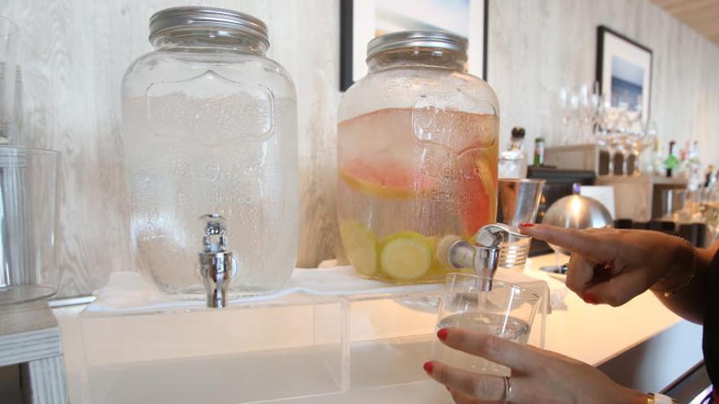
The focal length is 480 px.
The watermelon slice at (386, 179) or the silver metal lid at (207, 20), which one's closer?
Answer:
The silver metal lid
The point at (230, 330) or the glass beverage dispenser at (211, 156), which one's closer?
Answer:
The glass beverage dispenser at (211, 156)
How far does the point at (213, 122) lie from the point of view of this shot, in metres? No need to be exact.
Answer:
0.53 m
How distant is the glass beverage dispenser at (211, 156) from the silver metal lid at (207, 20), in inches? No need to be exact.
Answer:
6 in
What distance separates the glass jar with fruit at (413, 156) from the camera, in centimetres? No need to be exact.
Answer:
60 cm
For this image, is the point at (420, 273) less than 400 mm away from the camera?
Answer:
No
